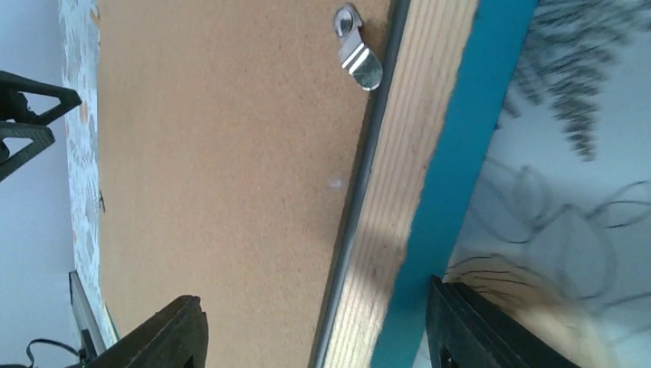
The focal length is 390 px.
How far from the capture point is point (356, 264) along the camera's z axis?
10.8cm

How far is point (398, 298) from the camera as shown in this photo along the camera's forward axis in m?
0.10

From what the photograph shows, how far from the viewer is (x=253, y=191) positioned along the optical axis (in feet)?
0.54

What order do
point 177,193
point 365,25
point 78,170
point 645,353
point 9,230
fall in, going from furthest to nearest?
point 9,230 → point 78,170 → point 177,193 → point 365,25 → point 645,353

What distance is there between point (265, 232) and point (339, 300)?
0.163ft

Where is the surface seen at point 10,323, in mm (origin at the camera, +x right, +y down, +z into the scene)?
(-645, 285, 763)

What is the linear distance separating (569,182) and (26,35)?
0.88 m

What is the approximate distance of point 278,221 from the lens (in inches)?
5.95

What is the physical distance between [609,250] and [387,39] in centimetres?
6.7

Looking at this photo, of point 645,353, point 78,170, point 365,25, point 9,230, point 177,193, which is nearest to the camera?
point 645,353

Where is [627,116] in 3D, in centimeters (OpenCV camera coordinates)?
(5.2, -1.2, 6.9)

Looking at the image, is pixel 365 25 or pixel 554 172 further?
pixel 365 25

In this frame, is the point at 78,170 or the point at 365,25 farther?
the point at 78,170

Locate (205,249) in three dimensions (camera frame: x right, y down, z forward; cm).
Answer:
(-6.7, 3.6, 21.2)

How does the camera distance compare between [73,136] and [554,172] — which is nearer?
[554,172]

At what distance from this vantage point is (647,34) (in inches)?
2.60

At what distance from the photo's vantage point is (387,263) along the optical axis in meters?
0.10

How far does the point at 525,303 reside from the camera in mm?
85

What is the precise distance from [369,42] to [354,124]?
0.075ft

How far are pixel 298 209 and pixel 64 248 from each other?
860mm

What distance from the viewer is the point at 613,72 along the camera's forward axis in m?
0.07

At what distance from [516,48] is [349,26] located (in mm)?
47

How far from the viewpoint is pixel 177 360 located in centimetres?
7.3
